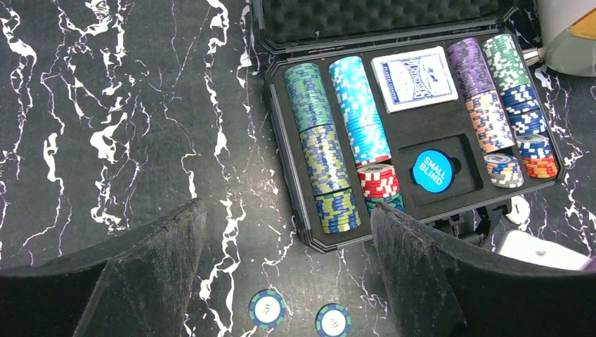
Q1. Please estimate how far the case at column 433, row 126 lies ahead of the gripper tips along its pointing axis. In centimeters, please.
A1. 17.6

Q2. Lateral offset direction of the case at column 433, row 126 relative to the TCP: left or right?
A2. right

